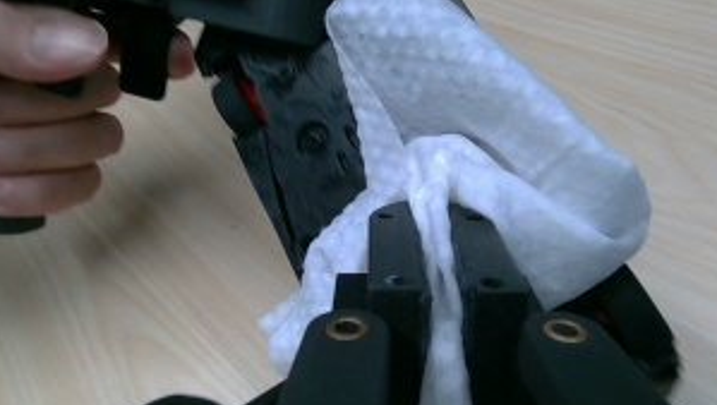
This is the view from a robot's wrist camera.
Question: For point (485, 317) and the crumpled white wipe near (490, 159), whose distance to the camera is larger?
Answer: crumpled white wipe near (490, 159)

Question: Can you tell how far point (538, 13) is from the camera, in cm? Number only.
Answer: 25.9

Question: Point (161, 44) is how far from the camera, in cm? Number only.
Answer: 17.8

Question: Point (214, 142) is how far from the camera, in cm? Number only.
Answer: 26.1

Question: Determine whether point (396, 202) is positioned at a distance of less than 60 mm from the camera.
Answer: no

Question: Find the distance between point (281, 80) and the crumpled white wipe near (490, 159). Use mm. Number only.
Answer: 59

